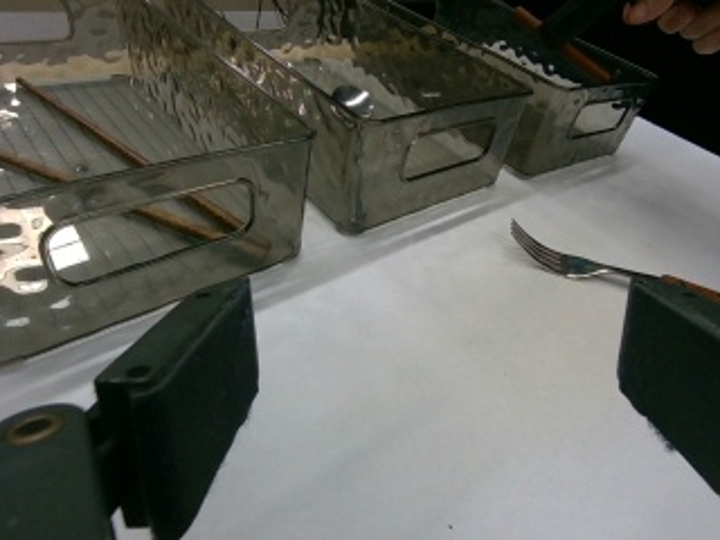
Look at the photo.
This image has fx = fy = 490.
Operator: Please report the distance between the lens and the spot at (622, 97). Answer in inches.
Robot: Its depth is about 15.5in.
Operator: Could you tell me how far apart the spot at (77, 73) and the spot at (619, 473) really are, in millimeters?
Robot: It's about 447mm.
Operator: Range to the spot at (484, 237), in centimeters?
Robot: I'd estimate 32.2cm.
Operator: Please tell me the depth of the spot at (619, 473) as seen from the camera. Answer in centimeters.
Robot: 20.3cm.
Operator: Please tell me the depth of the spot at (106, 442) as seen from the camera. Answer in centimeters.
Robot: It's 6.6cm away.
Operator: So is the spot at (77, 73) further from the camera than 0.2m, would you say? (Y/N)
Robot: Y
